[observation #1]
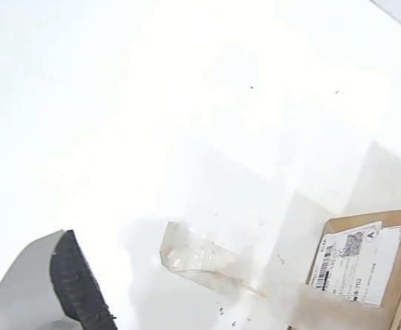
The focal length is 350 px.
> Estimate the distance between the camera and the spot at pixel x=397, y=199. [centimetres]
About 44.3 cm from the camera.
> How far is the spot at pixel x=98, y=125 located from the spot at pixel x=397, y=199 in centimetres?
Close to 37.5 cm.
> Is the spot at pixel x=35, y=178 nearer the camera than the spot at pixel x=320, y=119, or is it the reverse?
It's the spot at pixel x=35, y=178.
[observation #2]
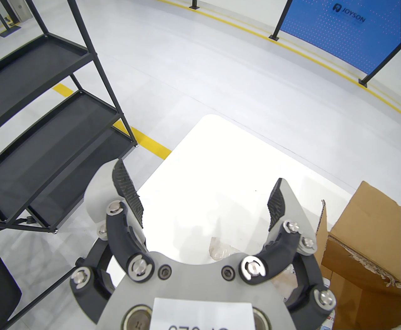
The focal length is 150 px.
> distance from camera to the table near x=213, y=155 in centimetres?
Its depth is about 49.4 cm.
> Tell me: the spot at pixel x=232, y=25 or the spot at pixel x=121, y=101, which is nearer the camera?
Closer: the spot at pixel x=121, y=101
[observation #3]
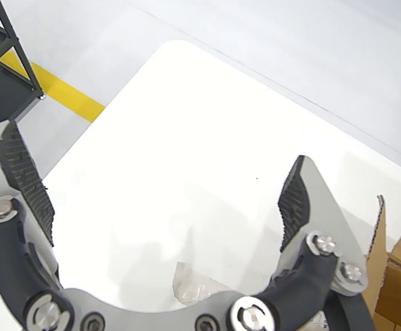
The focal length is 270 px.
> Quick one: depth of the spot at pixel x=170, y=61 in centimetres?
Close to 51.9 cm.
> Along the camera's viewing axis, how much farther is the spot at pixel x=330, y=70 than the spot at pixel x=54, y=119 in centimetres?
By about 48.1 cm.
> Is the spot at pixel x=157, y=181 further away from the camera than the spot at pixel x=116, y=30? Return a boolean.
False
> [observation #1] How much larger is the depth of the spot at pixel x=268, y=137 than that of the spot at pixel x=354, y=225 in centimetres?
The spot at pixel x=268, y=137 is 8.5 cm farther back.
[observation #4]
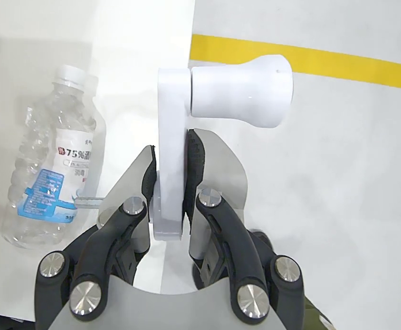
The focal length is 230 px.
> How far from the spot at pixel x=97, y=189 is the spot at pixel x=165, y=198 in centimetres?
Looks like 17.4 cm.
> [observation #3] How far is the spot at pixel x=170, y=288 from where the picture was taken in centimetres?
It's roughly 39.6 cm from the lens.
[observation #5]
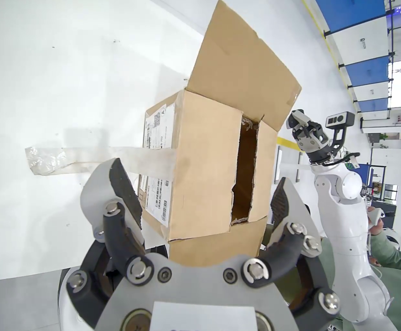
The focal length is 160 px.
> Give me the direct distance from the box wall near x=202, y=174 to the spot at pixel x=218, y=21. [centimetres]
Around 21.8 cm, point to point.
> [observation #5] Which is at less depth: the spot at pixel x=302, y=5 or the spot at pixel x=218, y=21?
The closer one is the spot at pixel x=218, y=21.
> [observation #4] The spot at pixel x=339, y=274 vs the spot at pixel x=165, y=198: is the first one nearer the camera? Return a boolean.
False
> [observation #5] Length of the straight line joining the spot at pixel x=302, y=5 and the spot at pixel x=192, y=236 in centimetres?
Estimated: 373.9 cm.
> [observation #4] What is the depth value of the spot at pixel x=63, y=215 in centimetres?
Around 20.6 cm.
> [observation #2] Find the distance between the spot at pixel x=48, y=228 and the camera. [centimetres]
82.6 cm from the camera.
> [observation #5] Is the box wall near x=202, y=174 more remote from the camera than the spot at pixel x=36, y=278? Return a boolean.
False
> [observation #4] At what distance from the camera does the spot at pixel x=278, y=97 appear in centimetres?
Somewhere near 10.1 cm.
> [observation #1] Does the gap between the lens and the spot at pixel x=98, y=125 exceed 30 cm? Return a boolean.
True
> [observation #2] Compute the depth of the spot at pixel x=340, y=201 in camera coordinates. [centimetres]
The spot at pixel x=340, y=201 sits about 47.1 cm away.
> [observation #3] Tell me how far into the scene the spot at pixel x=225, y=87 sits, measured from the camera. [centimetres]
The depth is 53.5 cm.
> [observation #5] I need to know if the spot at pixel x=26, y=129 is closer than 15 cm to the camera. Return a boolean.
False
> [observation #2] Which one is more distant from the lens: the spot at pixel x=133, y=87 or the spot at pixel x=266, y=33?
The spot at pixel x=266, y=33 is further.
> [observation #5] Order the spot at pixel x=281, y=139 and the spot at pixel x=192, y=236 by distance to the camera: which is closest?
That would be the spot at pixel x=192, y=236.
